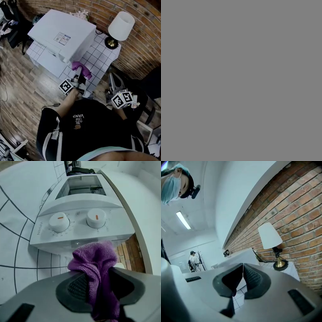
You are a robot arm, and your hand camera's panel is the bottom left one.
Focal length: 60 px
- Going by depth from the camera, is point (x=136, y=228) the nearer one relative to point (x=106, y=287)?
(1) No (2) Yes
- 1
- Please determine how far apart point (x=106, y=287) and point (x=136, y=228) are.
(1) 230 centimeters (2) 71 centimeters (3) 128 centimeters (4) 413 centimeters
- 2
- In this picture, how far from the camera is point (x=116, y=248)?
(1) 53 centimeters (2) 101 centimeters
- 1
- Depth-wise, point (x=146, y=243) or point (x=89, y=252): which comes first?
(1) point (x=89, y=252) (2) point (x=146, y=243)
- 1
- What's the distance to point (x=127, y=247) from the camera position?
(1) 51 centimeters (2) 28 centimeters (3) 169 centimeters (4) 93 centimeters
- 1
